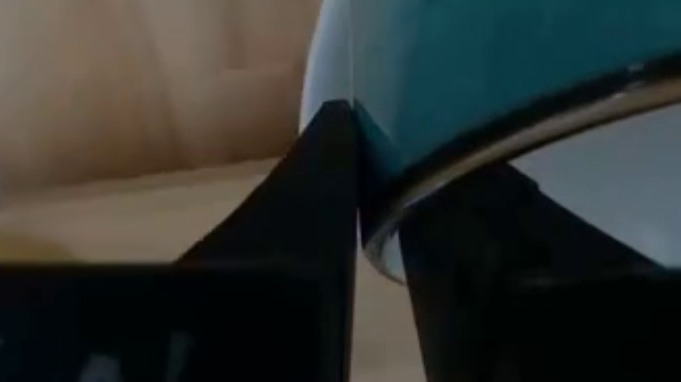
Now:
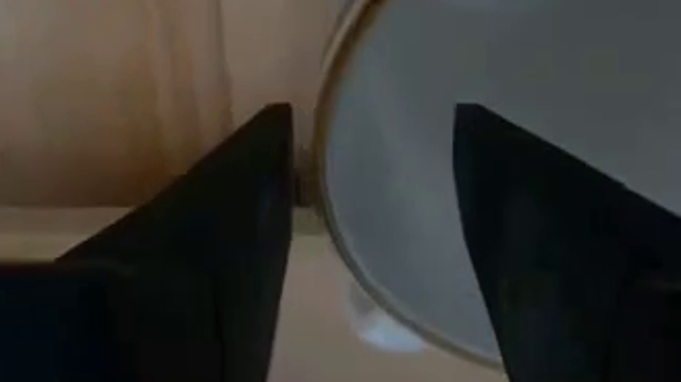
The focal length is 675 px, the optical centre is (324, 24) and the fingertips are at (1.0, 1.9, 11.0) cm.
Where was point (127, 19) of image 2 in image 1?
[83, 44]
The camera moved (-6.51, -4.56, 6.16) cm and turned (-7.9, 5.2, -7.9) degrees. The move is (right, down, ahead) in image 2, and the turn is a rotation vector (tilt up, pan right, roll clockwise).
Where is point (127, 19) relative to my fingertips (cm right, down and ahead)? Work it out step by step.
Same point in image 1: (83, 44)
Lens distortion: small
Without the rotation = (83, 44) rotated by (7.9, -5.2, 7.9) degrees = (15, -90)
Disparity in x = 15 - 127 = -112 px
Pixels from centre = 15 - 324 = -309 px
Depth = (focal length * move right - pixels from centre * move ahead) / disparity = (675 * (-6.51) - (-309) * 6.16) / (-112) = (-4394.25 - (-1903.44)) / (-112) = -2490.81 / (-112) = 22.2 cm
Right of the camera = (x - centre x) * depth / focal length = (127 - 324) * 22.2 / 675 = -6.5 cm
Down from the camera = (y - centre y) * depth / focal length = (19 - 24) * 22.2 / 675 = -0.2 cm
From the fingertips = (right, down, depth) - fingertips = (-6.5, -0.2, 22.2) - (1.0, 1.9, 11.0) = (-7.5, -2.1, 11.2) cm
Between the fingers? no
